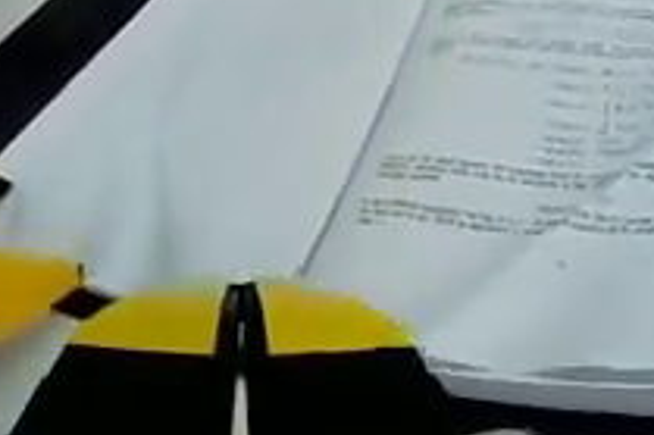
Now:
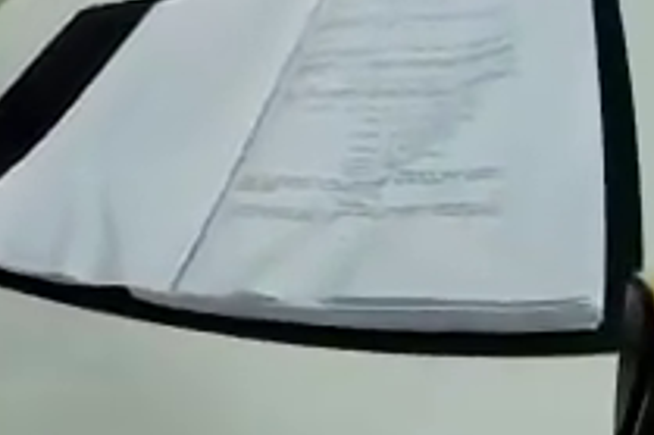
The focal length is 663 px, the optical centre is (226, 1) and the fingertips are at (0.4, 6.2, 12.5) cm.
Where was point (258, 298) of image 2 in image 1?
[433, 361]
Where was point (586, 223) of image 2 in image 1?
out of view
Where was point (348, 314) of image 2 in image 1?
[600, 393]
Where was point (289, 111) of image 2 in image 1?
[442, 64]
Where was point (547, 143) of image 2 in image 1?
out of view
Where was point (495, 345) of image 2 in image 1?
out of view
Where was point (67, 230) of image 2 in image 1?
[108, 206]
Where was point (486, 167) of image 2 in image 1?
out of view
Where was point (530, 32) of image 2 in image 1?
out of view
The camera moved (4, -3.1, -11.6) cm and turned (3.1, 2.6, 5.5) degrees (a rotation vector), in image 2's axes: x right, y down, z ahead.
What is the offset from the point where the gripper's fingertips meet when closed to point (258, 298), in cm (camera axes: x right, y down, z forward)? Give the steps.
In image 1: (433, 361)
Lens distortion: too large to triangulate
Depth ≈ 25.5 cm
Right of the camera ≈ 1.3 cm
Down from the camera ≈ 12.3 cm
Offset = (right, down, depth) − fingertips = (1.3, 12.3, 25.5) − (0.4, 6.2, 12.5) = (0.9, 6.1, 13.0) cm
Would the fingertips close on that exact spot? no
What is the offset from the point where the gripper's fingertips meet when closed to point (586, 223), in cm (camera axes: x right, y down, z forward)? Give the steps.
In image 1: out of view, so can't triangulate
Depth ≈ 21.3 cm
Right of the camera ≈ 13.5 cm
Down from the camera ≈ 8.4 cm
Offset = (right, down, depth) − fingertips = (13.5, 8.4, 21.3) − (0.4, 6.2, 12.5) = (13.1, 2.2, 8.8) cm
Would the fingertips close on that exact spot? no
